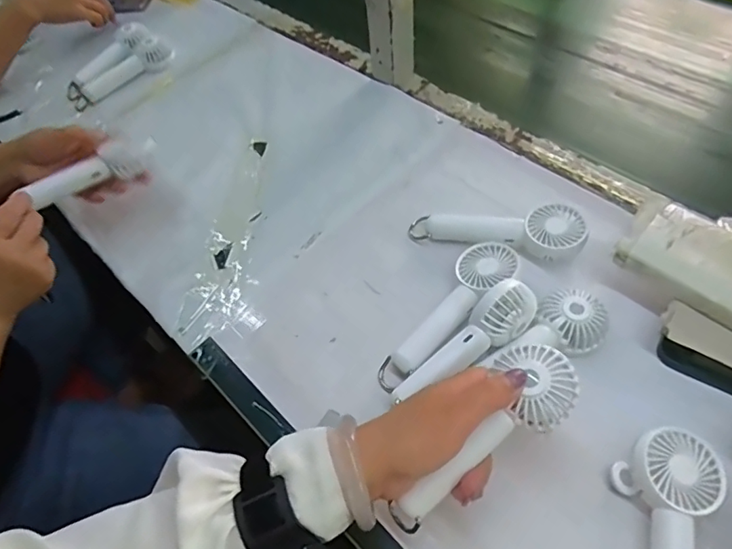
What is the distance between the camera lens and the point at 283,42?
0.759 meters

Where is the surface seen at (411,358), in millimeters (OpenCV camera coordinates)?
(38, 72, 443)

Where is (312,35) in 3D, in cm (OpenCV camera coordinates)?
(-8.0, -36.0, 77.4)

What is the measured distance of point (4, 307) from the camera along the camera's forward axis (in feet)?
1.489

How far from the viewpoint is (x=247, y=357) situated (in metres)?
0.478

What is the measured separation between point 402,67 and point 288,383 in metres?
0.426

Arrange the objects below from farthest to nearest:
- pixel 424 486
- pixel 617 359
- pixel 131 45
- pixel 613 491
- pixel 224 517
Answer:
pixel 131 45, pixel 617 359, pixel 613 491, pixel 424 486, pixel 224 517

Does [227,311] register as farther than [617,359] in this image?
Yes

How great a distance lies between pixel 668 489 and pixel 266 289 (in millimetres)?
370

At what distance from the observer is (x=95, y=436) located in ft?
2.043

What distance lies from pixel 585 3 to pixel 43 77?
2.828 ft

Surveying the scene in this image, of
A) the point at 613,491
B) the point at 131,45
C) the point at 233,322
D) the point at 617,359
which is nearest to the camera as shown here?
the point at 613,491

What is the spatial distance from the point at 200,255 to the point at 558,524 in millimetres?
406

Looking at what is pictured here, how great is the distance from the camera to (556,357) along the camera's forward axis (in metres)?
0.349

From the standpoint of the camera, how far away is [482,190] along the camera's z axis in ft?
1.882

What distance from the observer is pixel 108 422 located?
2.096 feet

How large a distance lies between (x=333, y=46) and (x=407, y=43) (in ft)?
0.485

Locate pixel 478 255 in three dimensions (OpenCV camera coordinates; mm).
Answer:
(104, -17, 481)

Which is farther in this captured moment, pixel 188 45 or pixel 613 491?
pixel 188 45

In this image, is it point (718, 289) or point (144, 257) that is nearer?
point (718, 289)

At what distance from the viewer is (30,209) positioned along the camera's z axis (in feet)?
1.540

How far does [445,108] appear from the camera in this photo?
0.649 metres

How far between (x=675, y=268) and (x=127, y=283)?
502 mm
